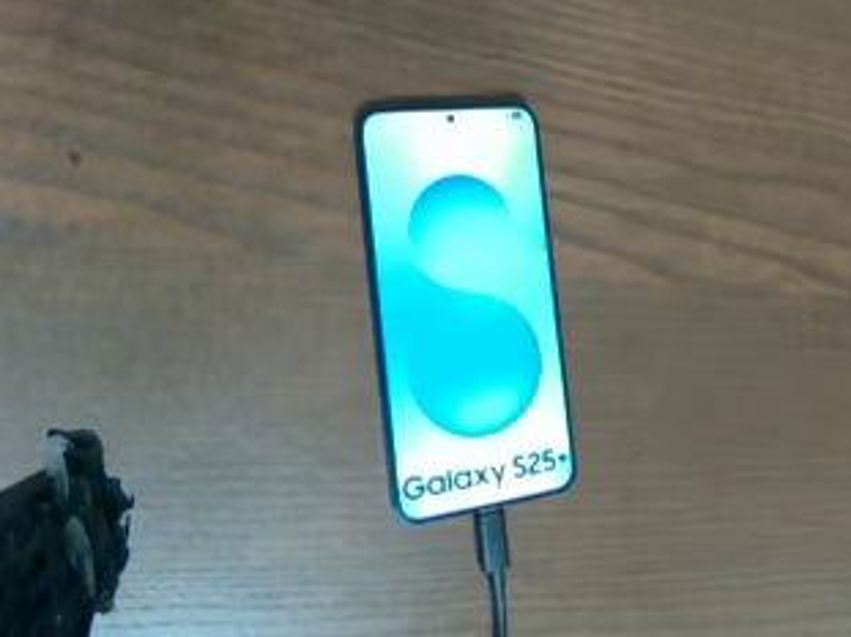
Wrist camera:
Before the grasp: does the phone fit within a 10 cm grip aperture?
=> Yes.
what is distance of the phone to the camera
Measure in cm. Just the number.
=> 34.7
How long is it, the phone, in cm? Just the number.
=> 15.9
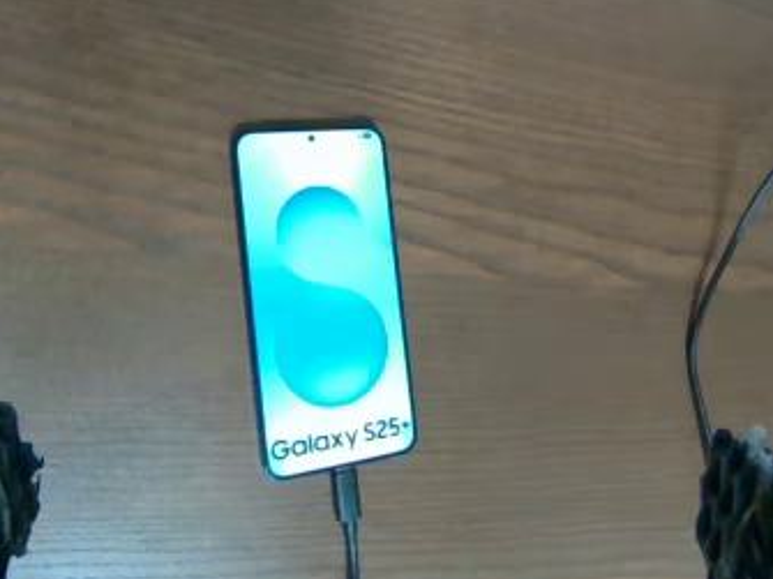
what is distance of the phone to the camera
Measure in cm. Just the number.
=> 34.7
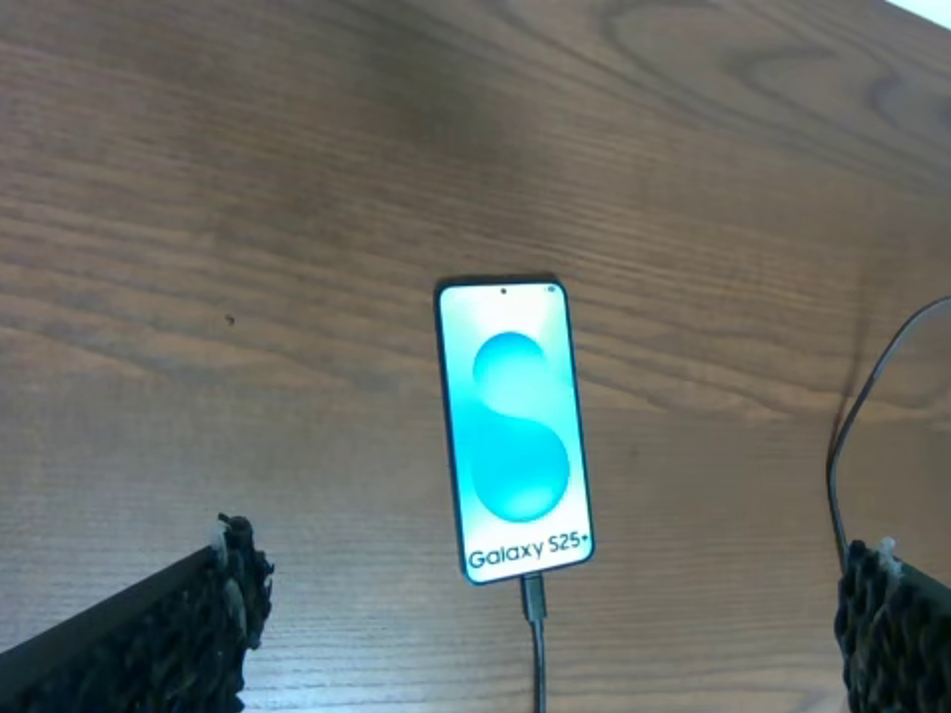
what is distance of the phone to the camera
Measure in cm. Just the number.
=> 34.7
